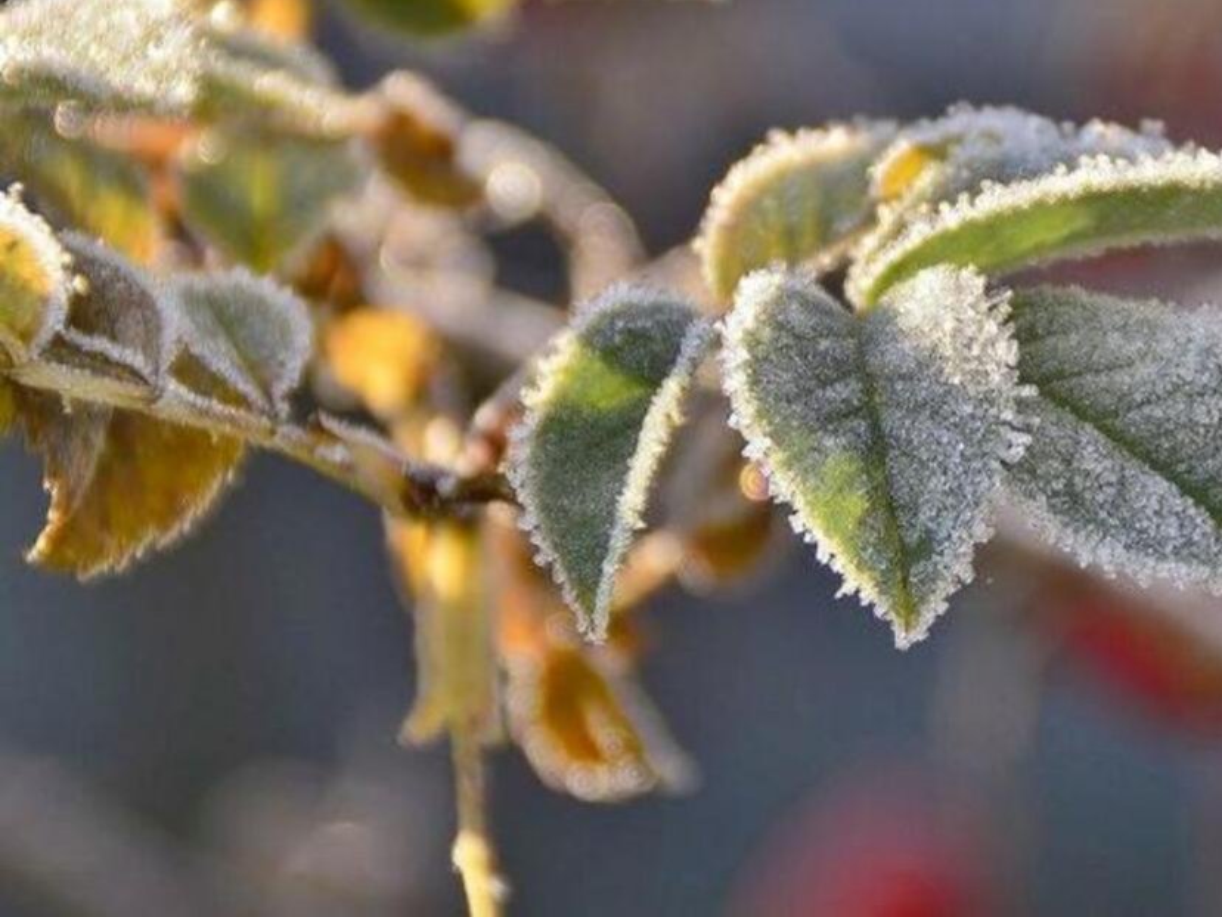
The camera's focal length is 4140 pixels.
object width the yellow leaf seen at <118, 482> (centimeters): 1.2
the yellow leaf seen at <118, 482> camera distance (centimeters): 26.7
